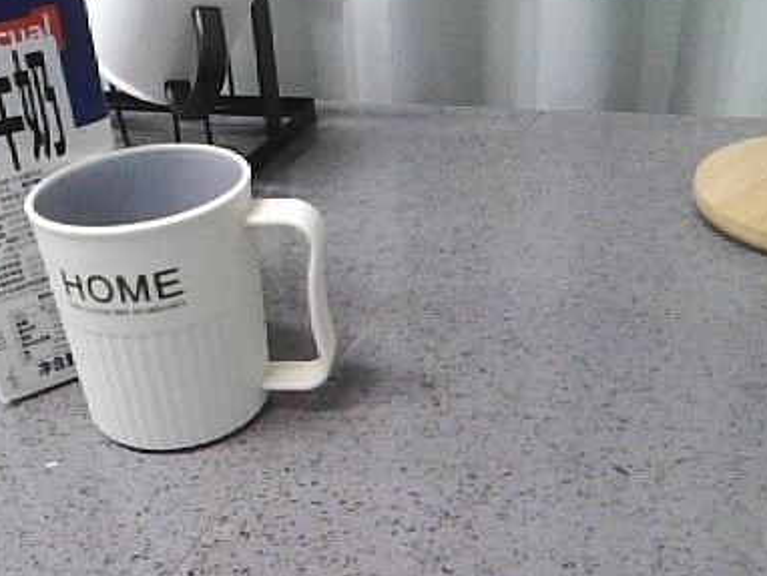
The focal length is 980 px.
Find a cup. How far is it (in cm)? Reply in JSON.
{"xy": [157, 300], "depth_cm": 33.6}
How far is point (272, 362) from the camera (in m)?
0.393
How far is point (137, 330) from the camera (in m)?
0.344
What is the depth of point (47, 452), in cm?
38.9
